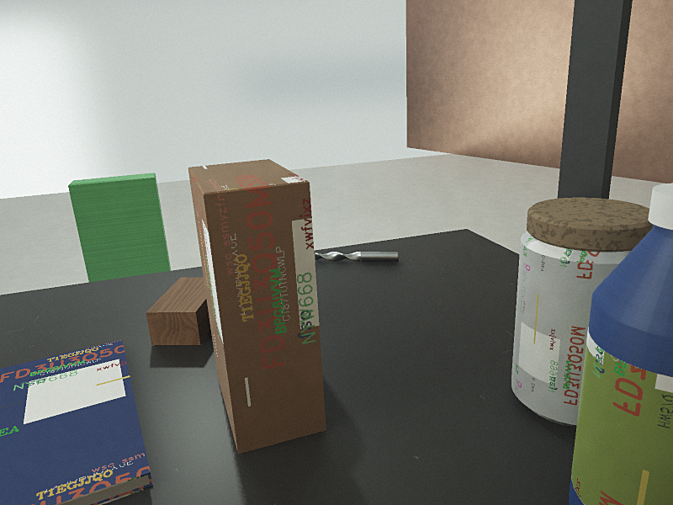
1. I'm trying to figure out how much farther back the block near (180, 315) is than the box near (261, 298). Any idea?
15.0 centimeters
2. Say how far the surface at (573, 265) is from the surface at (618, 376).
8.5 centimeters
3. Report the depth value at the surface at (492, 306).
49.0 centimeters
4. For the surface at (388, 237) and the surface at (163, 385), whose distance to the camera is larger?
the surface at (388, 237)
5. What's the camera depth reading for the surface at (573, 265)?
28.6 centimeters
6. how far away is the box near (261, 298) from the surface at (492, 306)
27.6 centimeters
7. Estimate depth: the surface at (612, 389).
21.8 centimeters
